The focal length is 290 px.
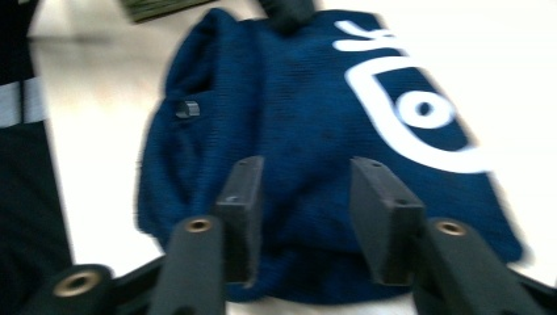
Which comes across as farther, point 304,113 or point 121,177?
point 121,177

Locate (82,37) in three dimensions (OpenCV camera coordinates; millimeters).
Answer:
(-196, -120, 284)

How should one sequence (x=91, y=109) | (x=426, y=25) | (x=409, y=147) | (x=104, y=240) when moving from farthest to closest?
(x=426, y=25) → (x=91, y=109) → (x=104, y=240) → (x=409, y=147)

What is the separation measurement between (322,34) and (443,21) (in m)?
0.171

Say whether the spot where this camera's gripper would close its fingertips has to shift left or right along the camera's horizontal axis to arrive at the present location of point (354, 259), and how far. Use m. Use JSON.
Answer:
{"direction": "right", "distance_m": 0.019}

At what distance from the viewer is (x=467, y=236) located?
61 millimetres

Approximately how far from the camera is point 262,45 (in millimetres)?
177

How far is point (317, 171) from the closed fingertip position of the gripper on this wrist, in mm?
9

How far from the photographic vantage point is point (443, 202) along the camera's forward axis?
0.370 feet

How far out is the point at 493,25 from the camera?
269mm

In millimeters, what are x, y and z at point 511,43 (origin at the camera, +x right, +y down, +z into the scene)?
(207, -101, 252)

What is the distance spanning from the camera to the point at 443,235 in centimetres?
6.1

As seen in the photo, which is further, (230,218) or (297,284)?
(297,284)

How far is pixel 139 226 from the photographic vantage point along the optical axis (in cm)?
14.8

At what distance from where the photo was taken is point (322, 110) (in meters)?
0.136

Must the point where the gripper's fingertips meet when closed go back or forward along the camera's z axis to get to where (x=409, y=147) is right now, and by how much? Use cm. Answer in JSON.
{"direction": "forward", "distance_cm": 1.9}

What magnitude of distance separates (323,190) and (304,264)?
0.095ft

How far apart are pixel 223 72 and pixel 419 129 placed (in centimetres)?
10.5

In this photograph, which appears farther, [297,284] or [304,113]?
[304,113]

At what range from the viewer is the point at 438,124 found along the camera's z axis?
0.141 metres

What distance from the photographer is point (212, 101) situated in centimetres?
15.7

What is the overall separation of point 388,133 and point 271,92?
0.206 feet

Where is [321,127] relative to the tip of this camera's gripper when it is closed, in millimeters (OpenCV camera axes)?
(11, -20, 17)

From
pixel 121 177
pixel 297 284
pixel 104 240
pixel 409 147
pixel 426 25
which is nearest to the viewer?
pixel 297 284

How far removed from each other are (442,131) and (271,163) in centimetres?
8.7

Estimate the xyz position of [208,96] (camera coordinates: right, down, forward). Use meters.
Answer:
(-0.040, -0.035, 0.162)

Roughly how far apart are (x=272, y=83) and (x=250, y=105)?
0.022m
